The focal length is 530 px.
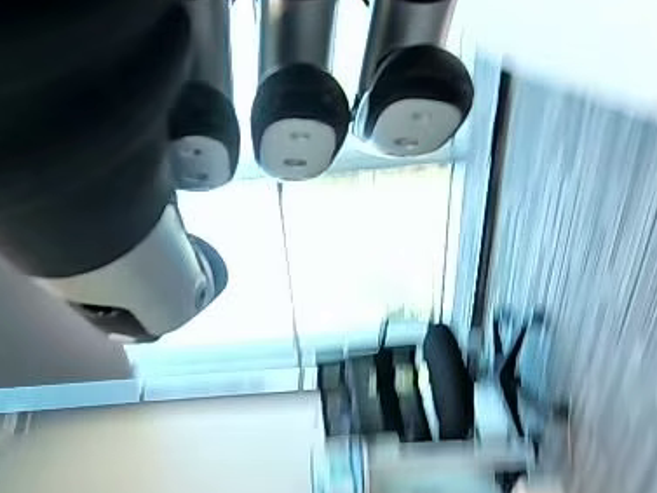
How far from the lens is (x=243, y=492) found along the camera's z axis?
2.127 meters

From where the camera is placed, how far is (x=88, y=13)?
5.3 centimetres

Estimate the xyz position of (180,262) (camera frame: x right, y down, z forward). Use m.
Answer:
(-0.036, 0.004, 0.123)

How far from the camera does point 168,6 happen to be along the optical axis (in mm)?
61

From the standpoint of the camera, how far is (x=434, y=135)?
123 mm

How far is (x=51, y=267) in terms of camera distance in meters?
0.082

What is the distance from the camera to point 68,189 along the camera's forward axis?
0.068 m

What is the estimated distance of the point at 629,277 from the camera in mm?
1376

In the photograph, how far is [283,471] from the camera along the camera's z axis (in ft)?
7.145

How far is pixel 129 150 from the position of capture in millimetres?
69
